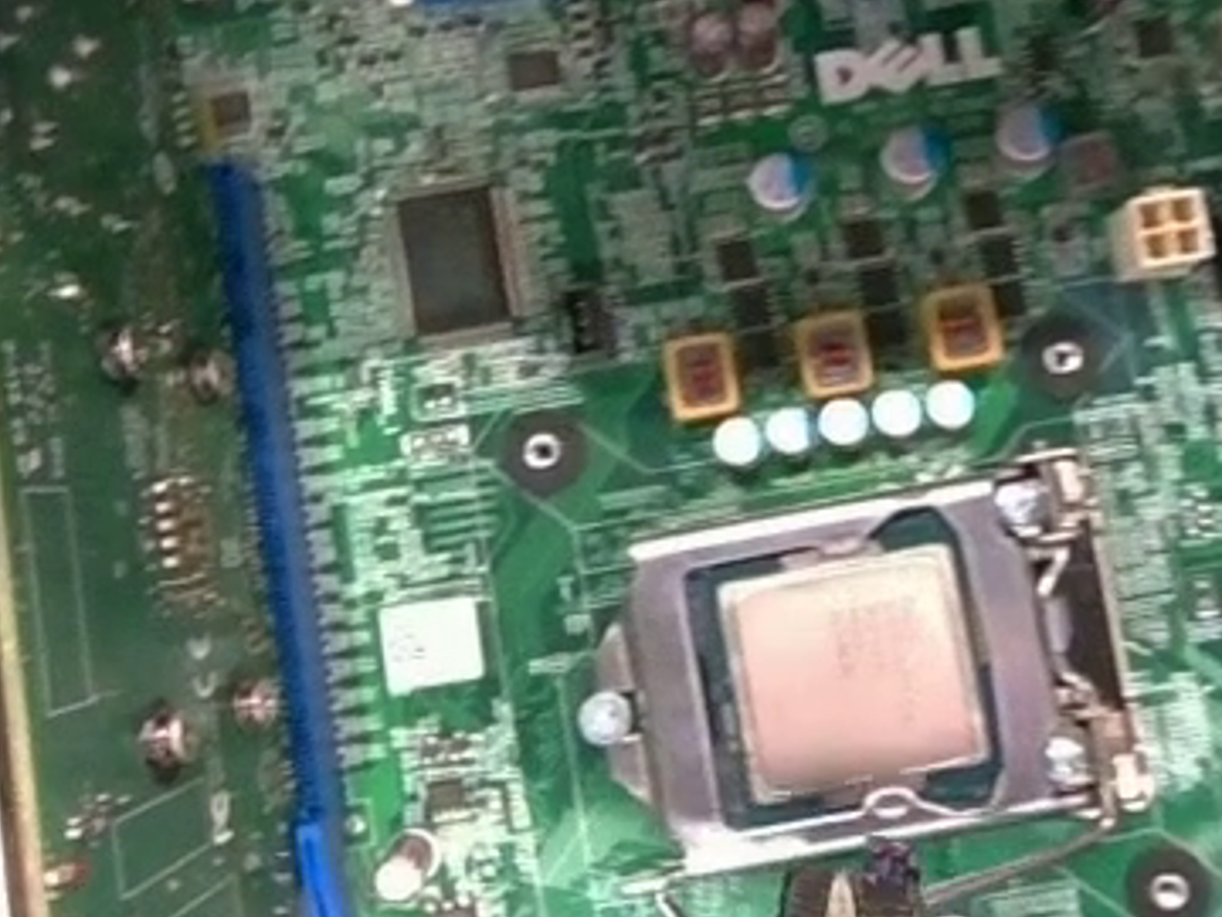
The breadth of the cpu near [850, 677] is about 3 cm.
